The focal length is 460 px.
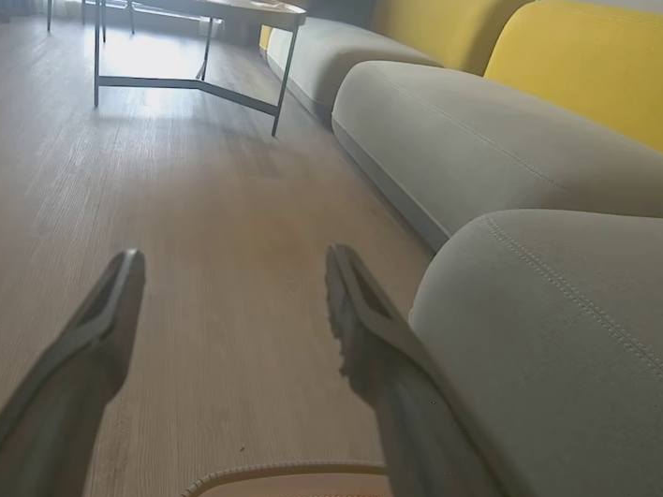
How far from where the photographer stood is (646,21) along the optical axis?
55.73 inches

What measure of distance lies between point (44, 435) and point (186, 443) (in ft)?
2.151

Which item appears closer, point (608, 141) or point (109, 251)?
point (109, 251)

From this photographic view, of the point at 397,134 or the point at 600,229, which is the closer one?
the point at 600,229

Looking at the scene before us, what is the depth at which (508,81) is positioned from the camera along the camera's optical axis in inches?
73.67

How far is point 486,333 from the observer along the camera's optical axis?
0.650 meters

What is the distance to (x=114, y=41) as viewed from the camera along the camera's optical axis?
2640mm

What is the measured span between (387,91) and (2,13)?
302.7 centimetres

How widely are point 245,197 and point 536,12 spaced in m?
1.345

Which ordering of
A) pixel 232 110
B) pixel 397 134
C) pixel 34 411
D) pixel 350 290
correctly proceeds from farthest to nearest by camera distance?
pixel 232 110
pixel 397 134
pixel 350 290
pixel 34 411

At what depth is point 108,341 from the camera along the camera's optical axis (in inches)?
3.02

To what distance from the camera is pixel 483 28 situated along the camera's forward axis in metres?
2.044

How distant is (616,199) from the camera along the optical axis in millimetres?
950

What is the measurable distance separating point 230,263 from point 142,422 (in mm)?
434

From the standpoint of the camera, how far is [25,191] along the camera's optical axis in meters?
1.053

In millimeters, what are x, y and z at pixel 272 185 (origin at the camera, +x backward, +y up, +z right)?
(-1402, 196, -183)

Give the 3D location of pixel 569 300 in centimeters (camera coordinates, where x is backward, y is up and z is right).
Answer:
(-56.7, -5.6, 26.1)

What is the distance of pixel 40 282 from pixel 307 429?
1.861 feet

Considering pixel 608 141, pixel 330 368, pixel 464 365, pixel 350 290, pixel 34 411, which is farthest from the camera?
pixel 608 141

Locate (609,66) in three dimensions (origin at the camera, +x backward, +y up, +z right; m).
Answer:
(-1.494, 0.560, 0.843)

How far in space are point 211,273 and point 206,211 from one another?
0.270 m

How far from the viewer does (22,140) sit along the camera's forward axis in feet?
4.176
